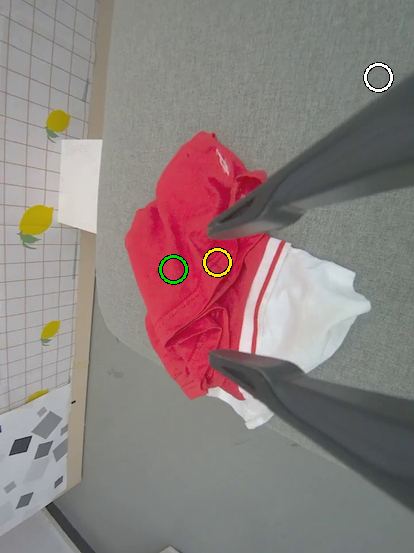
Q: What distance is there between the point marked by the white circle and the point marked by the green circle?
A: About 18.9 centimetres
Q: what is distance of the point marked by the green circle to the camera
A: About 22.9 centimetres
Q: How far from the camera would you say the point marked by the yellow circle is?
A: About 23.1 centimetres
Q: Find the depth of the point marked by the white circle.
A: About 19.2 centimetres
